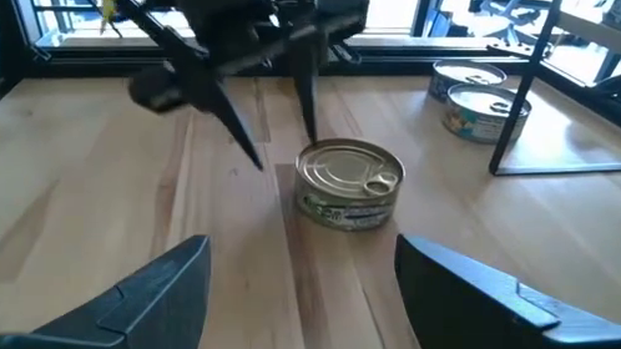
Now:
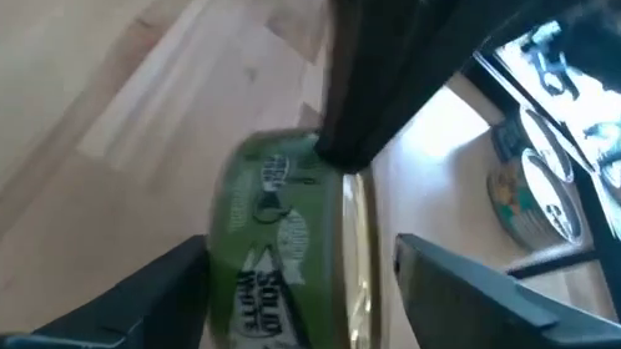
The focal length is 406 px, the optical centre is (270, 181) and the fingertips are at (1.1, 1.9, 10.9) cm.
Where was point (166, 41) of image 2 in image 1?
[179, 186]
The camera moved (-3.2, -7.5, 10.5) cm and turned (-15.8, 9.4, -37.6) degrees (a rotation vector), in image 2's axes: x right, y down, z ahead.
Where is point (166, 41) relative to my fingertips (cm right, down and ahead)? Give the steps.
In image 1: (179, 186)
Lens distortion: small
Corrected for the turn = (179, 186) rotated by (15.8, -9.4, 37.6) degrees = (159, -10)
Disparity in y = -10 - 41 = -51 px
Pixels from centre = -10 - 181 = -191 px
Depth = (focal length * move down - pixels from centre * move ahead) / disparity = (406 * (-7.5) - (-191) * 10.5) / (-51) = (-3045 - (-2005.5)) / (-51) = -1039.5 / (-51) = 20.4 cm
Right of the camera = (x - centre x) * depth / focal length = (166 - 270) * 20.4 / 406 = -5.2 cm
Down from the camera = (y - centre y) * depth / focal length = (41 - 181) * 20.4 / 406 = -7.0 cm
From the fingertips = (right, down, depth) - fingertips = (-5.2, -7.0, 20.4) - (1.1, 1.9, 10.9) = (-6.3, -8.9, 9.5) cm
Between the fingers? no
